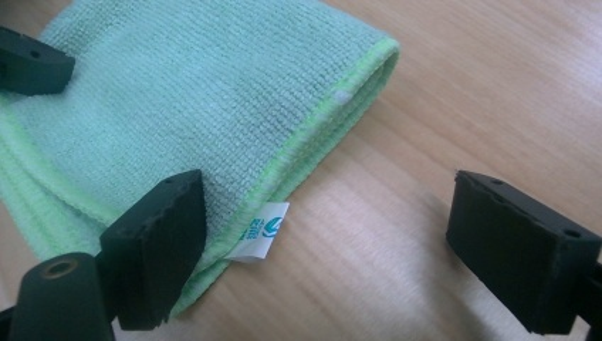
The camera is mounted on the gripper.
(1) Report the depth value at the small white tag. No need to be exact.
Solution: 0.09m.
